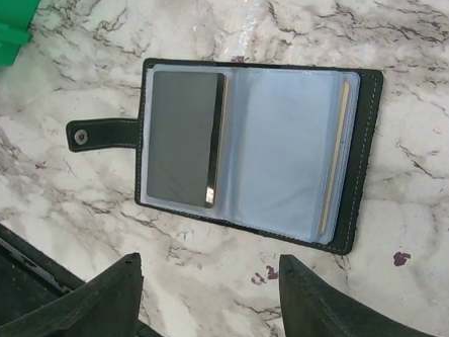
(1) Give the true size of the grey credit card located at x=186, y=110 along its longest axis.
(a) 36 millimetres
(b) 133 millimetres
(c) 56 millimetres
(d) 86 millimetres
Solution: (d)
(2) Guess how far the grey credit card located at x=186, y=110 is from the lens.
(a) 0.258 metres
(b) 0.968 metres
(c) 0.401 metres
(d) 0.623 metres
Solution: (a)
